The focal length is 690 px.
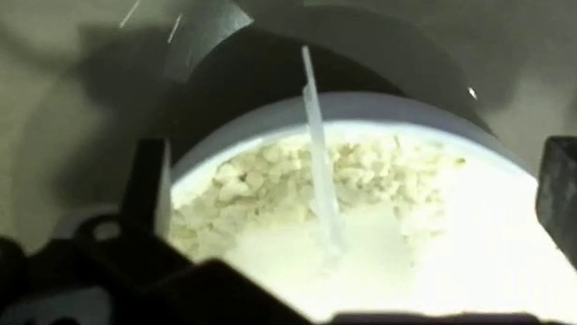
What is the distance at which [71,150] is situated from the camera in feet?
0.921

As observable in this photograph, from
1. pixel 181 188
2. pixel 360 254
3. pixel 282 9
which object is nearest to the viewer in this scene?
pixel 181 188

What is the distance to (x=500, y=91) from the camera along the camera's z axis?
273 mm

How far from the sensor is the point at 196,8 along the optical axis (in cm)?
25.5

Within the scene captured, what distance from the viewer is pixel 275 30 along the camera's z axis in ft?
0.852

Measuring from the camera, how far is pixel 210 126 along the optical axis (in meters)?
0.277

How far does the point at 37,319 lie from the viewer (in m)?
0.111

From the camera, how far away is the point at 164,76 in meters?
0.267

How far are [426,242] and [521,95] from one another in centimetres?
8.1

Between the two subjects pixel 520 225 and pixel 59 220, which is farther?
pixel 59 220

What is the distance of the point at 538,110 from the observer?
27.7 cm

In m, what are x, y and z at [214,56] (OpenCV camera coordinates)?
(-0.029, -0.041, 0.264)

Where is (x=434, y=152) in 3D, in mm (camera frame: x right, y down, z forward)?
(43, -3, 211)

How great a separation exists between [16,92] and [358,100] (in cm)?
13.9

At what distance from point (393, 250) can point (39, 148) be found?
14.9 centimetres

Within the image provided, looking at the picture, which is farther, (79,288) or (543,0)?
(543,0)

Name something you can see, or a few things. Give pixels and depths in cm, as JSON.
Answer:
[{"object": "bowl", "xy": [408, 111], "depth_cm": 21.9}]

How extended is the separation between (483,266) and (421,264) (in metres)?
0.020
